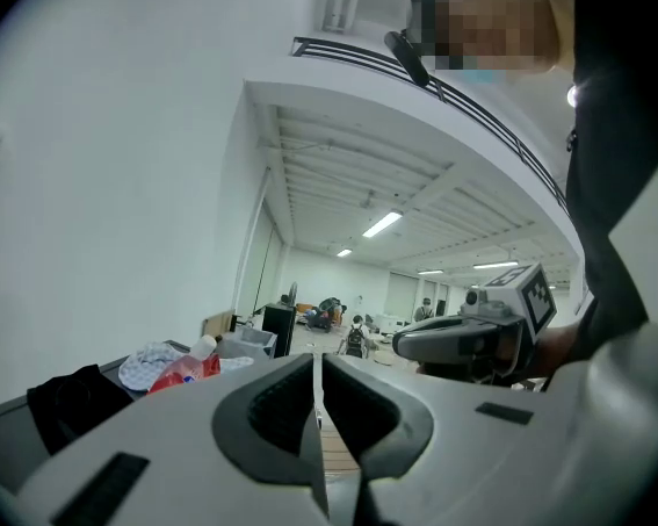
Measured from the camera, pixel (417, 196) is 2.25 m away.
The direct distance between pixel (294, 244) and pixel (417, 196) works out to 3.38 m.
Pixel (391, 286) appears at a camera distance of 4.67 m.
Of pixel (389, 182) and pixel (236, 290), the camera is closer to pixel (236, 290).
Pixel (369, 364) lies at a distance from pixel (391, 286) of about 4.91 m.
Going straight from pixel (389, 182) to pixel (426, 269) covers 3.21 m.
